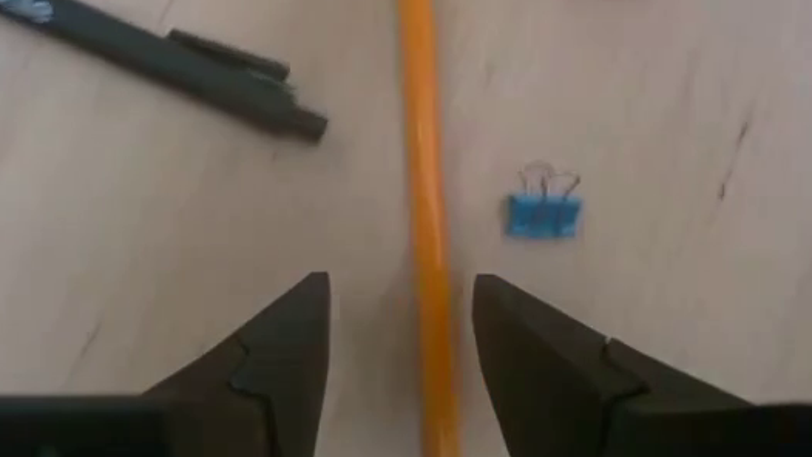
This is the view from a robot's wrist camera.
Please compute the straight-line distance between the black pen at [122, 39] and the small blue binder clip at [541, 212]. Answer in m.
Estimated: 0.098 m.
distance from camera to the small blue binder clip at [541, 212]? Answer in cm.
Close to 11.2 cm.
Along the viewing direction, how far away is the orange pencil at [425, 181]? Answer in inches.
Somewhere near 4.3 in.
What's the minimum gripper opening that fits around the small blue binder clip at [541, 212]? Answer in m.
Probably around 0.018 m.
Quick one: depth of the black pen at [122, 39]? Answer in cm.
10.5 cm from the camera.
